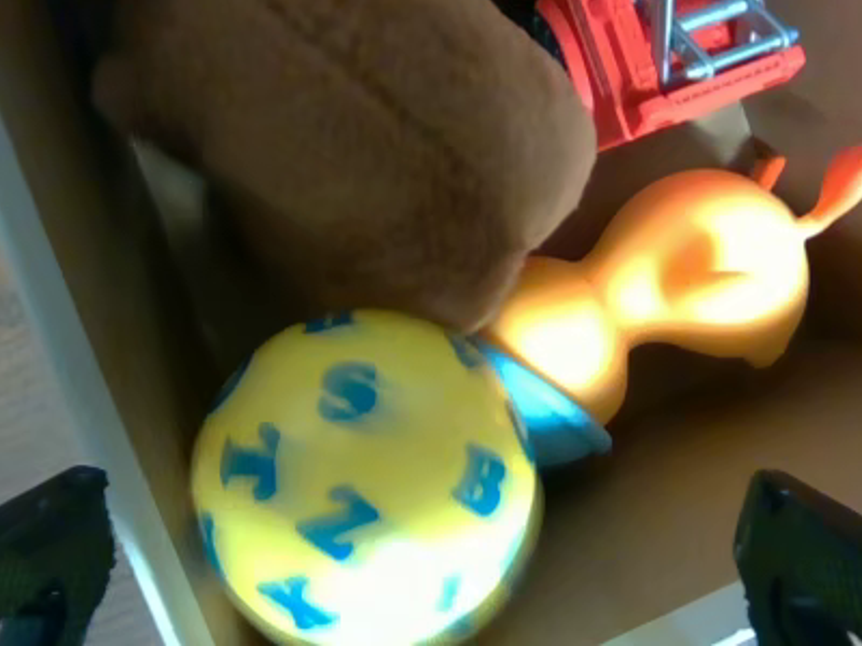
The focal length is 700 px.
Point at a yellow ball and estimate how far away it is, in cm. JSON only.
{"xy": [369, 498], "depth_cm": 11.6}
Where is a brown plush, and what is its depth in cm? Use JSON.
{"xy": [315, 67], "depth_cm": 12.6}
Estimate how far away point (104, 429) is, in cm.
10.9
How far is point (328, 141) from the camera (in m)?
0.129
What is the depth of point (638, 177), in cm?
21.5
